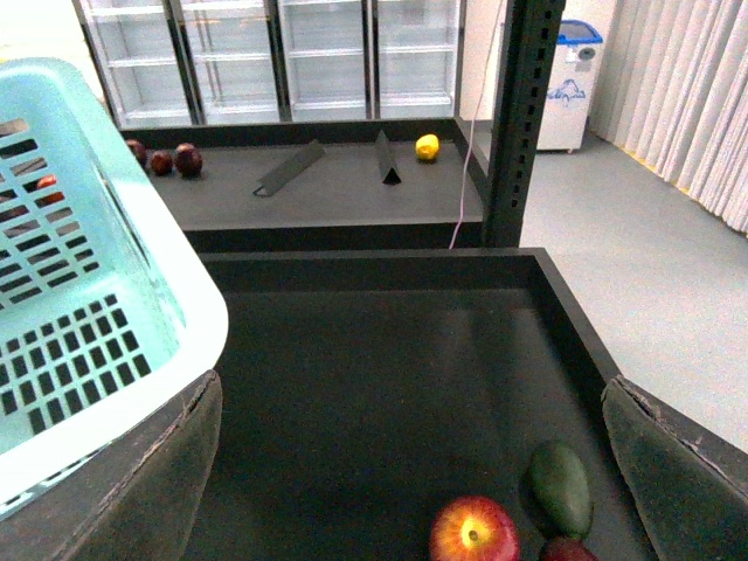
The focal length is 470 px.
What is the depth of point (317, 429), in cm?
57.5
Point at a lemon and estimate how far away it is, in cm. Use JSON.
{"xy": [429, 145], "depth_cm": 133.0}
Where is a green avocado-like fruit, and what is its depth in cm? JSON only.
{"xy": [561, 489], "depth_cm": 45.6}
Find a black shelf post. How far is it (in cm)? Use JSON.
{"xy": [520, 117], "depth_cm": 69.2}
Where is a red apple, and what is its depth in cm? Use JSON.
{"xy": [473, 532], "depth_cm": 40.1}
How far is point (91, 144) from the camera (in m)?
0.257
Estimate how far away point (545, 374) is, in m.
0.652
